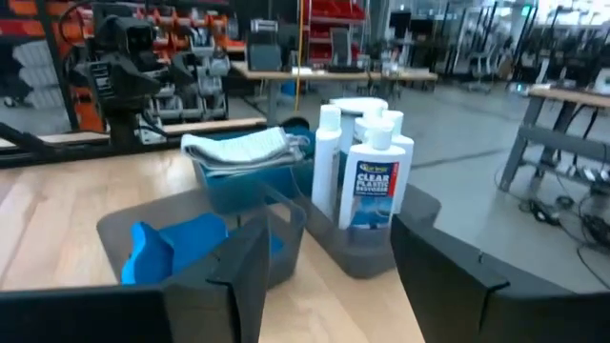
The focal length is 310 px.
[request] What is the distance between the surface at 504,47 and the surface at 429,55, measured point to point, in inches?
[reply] I get 51.3 inches.
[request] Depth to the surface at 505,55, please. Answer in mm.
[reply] Its depth is about 5530 millimeters.
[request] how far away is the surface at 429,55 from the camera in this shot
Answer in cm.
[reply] Somewhere near 571.8 centimeters.
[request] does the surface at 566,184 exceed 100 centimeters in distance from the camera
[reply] yes
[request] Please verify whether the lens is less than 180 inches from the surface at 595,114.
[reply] yes
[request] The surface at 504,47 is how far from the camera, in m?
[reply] It's about 5.503 meters away.
